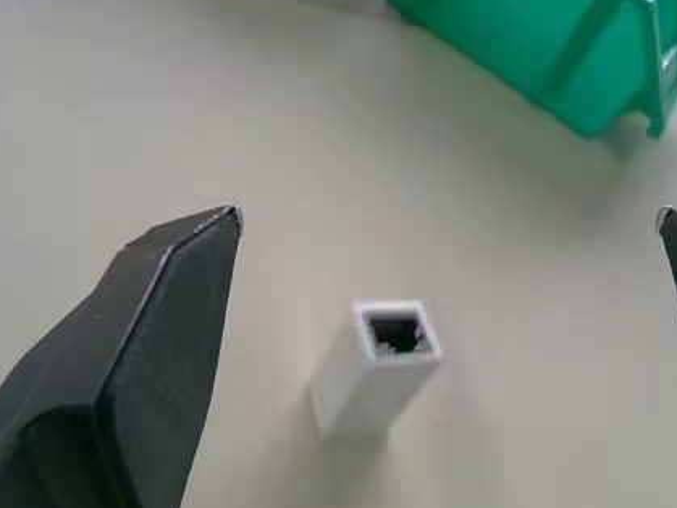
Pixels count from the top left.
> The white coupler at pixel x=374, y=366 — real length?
About 4.1 cm.
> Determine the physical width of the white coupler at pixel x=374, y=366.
About 2.4 cm.
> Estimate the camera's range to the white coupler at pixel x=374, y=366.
About 14.4 cm.
